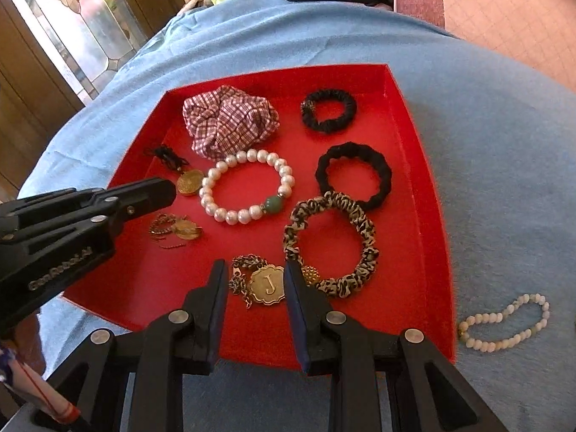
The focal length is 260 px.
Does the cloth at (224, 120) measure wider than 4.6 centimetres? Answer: yes
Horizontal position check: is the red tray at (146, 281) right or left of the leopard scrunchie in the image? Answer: left
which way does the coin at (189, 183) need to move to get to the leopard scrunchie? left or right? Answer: right
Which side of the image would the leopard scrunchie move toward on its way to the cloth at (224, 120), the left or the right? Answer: left
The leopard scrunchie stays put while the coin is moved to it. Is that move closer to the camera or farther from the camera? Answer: closer
